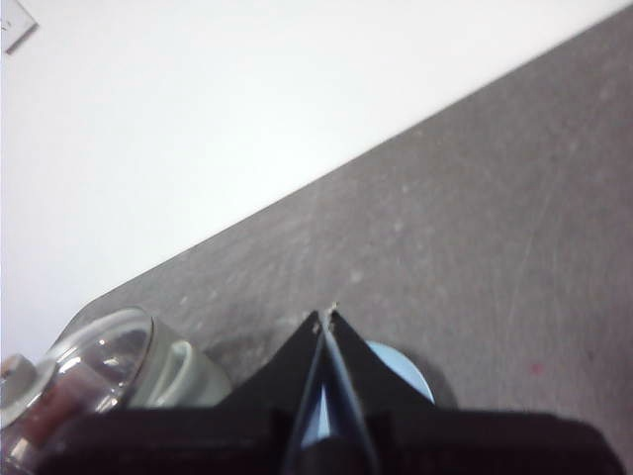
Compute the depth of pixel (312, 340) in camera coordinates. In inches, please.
About 4.2 in from the camera.
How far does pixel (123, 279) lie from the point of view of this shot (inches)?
Roughly 40.1 in from the viewpoint.
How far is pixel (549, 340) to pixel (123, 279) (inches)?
I get 36.6 in.
